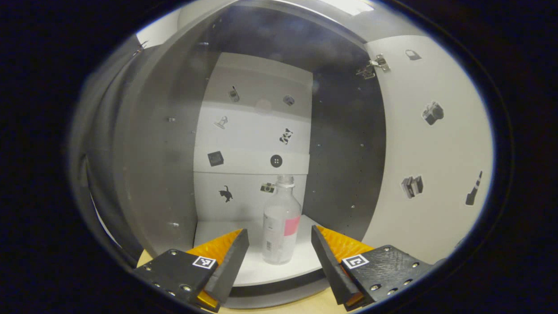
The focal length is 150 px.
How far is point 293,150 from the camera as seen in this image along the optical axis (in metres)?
0.482

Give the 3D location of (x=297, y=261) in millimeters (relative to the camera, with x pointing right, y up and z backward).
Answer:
(39, -251, -224)

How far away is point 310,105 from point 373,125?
0.293m

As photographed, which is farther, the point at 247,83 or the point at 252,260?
the point at 247,83

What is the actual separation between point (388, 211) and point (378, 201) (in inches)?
1.39

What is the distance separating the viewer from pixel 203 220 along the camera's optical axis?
365 mm

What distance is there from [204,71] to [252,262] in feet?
1.630

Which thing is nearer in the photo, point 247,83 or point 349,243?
point 349,243

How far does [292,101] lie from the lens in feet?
1.562

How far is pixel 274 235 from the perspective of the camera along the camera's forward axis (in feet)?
0.678

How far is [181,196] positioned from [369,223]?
15.76 inches

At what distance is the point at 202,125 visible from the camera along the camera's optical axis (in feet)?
1.181

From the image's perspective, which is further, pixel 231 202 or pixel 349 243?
pixel 231 202

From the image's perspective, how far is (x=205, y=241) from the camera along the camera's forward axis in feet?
0.846

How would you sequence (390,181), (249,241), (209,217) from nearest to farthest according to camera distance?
(390,181) < (249,241) < (209,217)

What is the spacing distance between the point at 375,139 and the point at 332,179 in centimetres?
18.3

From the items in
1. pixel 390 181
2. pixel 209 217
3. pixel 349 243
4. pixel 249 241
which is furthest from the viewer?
pixel 209 217

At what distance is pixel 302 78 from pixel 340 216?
56.7cm

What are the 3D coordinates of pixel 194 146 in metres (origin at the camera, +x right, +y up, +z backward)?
(-0.235, 0.034, -0.346)

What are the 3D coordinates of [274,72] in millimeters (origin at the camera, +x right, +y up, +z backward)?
(-18, 353, -442)

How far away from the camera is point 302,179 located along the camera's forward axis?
0.501 m

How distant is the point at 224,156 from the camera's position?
1.286 ft

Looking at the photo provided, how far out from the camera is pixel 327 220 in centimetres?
37.9
